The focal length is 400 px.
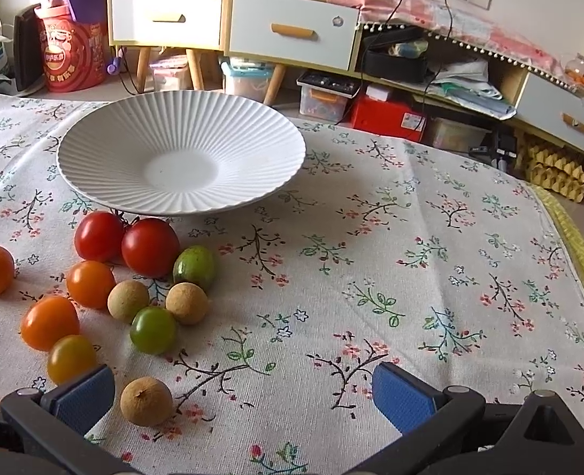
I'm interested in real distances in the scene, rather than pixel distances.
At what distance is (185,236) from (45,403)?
8.32 inches

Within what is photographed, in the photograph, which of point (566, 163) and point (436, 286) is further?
point (566, 163)

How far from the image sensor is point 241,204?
256mm

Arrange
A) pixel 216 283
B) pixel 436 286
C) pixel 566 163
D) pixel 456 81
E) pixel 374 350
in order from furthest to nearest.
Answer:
pixel 566 163
pixel 456 81
pixel 436 286
pixel 216 283
pixel 374 350

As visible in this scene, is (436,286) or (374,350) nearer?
(374,350)

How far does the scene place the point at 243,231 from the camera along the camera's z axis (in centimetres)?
29.2

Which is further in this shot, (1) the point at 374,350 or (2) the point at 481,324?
(2) the point at 481,324

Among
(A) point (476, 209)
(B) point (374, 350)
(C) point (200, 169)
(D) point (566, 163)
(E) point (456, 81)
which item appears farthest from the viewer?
(D) point (566, 163)

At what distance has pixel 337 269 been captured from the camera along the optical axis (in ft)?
0.92

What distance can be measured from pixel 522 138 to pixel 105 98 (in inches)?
55.00

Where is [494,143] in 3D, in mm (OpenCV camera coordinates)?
(650, -307, 1130)

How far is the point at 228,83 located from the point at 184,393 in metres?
1.18

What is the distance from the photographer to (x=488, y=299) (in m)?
0.28

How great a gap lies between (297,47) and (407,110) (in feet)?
1.24

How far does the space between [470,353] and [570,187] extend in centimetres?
135.1

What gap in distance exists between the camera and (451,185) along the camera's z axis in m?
0.40

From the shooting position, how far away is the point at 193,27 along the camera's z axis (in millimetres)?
1048

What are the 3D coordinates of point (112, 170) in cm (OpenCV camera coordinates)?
(-14.5, -5.8, 30.0)

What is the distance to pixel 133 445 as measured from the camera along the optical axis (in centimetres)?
16.8

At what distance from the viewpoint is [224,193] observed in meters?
0.29

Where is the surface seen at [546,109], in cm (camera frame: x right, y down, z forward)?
(81.6, -41.8, 102.7)

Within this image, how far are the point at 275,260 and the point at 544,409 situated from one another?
0.718 ft

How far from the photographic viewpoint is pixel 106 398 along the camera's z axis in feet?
0.34
